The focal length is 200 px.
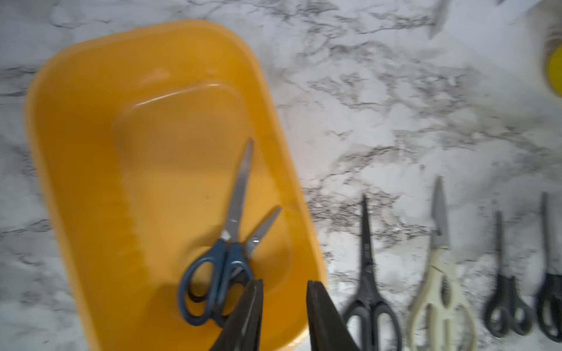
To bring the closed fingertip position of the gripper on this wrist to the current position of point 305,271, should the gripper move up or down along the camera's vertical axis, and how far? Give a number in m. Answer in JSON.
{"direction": "down", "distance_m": 0.035}

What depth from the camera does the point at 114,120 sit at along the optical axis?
196 millimetres

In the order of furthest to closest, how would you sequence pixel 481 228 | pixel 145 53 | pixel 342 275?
1. pixel 481 228
2. pixel 342 275
3. pixel 145 53

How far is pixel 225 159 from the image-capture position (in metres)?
0.21

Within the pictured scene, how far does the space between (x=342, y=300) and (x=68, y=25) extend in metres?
0.39

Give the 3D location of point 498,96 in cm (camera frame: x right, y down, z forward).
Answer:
(28.4, -10.2, 26.0)

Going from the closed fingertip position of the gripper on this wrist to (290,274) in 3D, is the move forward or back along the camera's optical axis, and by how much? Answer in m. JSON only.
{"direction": "forward", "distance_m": 0.112}

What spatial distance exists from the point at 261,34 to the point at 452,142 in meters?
0.26

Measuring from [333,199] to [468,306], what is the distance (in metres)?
0.20

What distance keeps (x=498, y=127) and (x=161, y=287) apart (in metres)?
0.44

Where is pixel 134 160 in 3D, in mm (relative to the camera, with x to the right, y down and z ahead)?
(-149, -18, 197)

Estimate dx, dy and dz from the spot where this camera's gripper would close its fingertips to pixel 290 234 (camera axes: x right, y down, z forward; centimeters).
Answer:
(0.7, 0.5, 11.6)

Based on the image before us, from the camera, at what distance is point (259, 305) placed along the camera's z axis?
8.2 centimetres

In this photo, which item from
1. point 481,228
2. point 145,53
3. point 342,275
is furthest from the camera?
point 481,228

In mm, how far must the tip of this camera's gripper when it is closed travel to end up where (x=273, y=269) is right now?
119

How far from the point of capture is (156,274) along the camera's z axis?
19.2cm

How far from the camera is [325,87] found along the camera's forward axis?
231mm

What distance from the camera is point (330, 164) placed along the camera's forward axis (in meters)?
0.22

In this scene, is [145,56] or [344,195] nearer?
[145,56]

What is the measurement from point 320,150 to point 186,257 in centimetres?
17.5

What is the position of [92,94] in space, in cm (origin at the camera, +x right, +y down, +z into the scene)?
(-16.8, -6.9, 17.3)

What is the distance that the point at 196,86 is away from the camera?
210mm

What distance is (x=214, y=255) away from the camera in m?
0.19

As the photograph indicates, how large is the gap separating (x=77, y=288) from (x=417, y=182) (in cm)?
32.5

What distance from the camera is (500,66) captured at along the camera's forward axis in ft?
0.81

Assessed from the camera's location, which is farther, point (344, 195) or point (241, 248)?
point (344, 195)

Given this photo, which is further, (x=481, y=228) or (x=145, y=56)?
(x=481, y=228)
